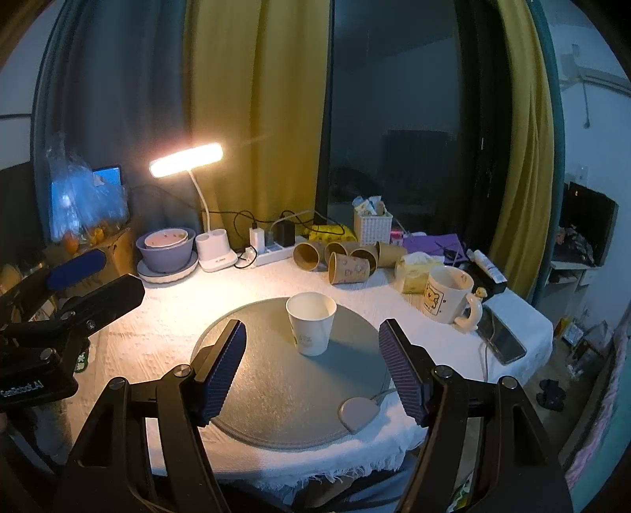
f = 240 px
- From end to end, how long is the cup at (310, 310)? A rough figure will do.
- 4 inches
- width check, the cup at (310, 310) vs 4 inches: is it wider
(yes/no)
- no
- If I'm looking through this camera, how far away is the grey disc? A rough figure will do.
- 11 inches
